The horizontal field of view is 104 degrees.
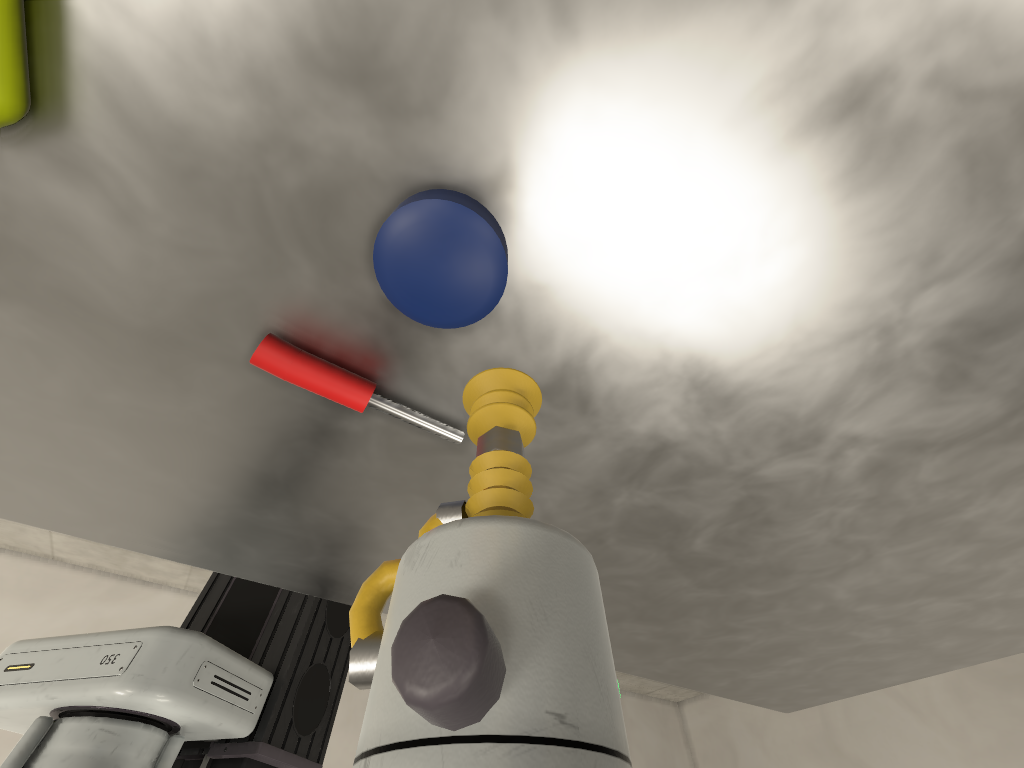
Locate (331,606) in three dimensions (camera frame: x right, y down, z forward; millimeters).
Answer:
(-392, 483, 862)

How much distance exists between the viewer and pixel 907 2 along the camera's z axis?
0.156 metres

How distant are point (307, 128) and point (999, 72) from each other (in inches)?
11.91

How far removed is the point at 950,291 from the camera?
0.232 m

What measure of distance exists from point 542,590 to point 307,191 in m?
0.215

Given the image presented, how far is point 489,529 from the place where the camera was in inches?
2.64

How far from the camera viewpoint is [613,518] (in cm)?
37.2

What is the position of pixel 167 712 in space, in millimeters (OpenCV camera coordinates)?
(-479, 457, 552)

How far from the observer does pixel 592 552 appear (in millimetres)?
409

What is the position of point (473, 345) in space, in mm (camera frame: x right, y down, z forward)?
(-25, -25, 254)

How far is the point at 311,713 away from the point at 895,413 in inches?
39.79

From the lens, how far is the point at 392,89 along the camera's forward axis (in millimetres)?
173

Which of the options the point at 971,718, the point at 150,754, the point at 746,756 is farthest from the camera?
the point at 746,756

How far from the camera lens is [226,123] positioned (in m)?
0.180

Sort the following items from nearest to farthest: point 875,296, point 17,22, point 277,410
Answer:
point 17,22
point 875,296
point 277,410

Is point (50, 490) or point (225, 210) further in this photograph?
point (50, 490)

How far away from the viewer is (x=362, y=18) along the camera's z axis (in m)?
0.159

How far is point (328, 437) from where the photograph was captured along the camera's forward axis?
30.5 centimetres

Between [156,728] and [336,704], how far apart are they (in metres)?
0.347

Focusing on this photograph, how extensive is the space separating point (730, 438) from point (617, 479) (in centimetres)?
9.3

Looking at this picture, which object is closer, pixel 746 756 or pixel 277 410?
pixel 277 410

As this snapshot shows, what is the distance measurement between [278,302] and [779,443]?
0.368 metres

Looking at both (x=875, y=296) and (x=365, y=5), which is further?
(x=875, y=296)
